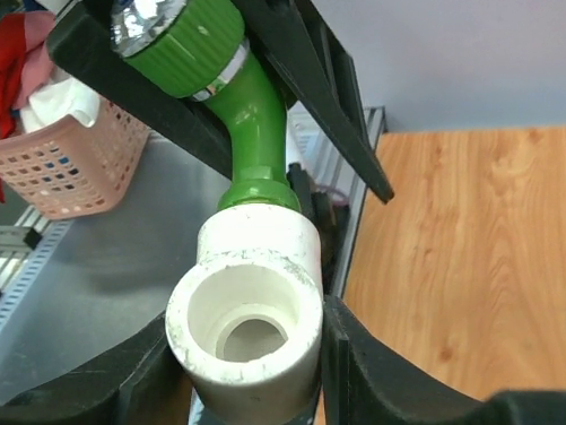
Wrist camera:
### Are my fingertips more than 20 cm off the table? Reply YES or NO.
YES.

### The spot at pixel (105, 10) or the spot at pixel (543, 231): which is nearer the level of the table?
The spot at pixel (543, 231).

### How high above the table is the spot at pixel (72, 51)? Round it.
Around 40 cm.

